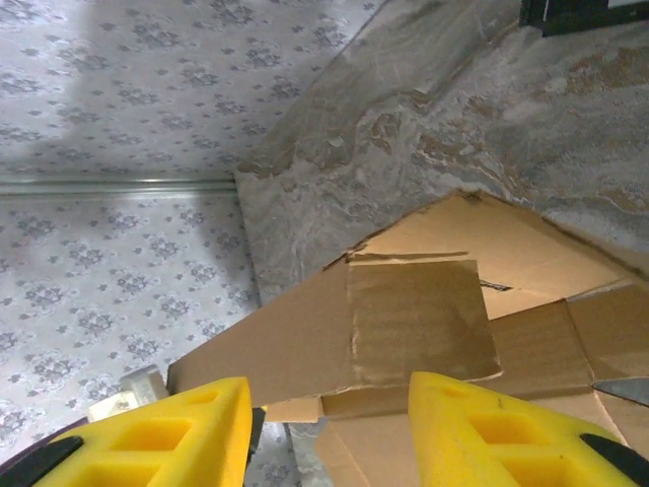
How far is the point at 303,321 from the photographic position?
0.553 ft

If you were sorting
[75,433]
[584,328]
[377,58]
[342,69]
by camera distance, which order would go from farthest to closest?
[342,69]
[377,58]
[584,328]
[75,433]

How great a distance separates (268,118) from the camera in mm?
649

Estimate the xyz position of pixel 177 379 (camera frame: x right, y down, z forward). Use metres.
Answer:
(-0.119, 0.109, 0.317)

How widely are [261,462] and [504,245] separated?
750 millimetres

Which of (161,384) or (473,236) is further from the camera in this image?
(161,384)

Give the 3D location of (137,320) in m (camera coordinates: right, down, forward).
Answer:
(-0.331, 0.134, 0.691)

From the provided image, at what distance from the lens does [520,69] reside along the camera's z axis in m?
0.34

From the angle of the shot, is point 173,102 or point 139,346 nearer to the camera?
point 173,102

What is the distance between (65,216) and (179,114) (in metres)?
0.29

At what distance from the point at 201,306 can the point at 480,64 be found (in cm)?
62.0

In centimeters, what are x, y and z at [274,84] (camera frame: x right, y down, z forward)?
(-7.3, -22.7, 56.2)

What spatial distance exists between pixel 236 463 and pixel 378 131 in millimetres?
452

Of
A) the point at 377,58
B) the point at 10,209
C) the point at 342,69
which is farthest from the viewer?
the point at 10,209

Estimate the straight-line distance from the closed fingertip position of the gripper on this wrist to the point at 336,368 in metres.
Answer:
0.05

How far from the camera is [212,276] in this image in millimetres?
789

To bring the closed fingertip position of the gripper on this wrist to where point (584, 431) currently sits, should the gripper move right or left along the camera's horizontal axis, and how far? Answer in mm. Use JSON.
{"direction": "right", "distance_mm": 41}

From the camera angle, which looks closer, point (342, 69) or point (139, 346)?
point (342, 69)

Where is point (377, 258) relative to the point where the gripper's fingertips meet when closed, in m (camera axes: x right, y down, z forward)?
(0.018, -0.030, 0.055)

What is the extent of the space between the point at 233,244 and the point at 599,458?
812 mm

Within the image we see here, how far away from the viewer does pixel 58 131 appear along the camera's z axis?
546 millimetres

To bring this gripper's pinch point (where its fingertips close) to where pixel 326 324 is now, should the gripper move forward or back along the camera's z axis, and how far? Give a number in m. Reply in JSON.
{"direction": "forward", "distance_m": 0.059}

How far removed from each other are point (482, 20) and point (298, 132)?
0.32 metres

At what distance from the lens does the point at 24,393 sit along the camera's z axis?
581 mm

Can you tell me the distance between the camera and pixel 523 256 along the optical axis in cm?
15.7

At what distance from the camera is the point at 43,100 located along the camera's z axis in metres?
0.48

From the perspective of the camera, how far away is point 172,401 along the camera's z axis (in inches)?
3.06
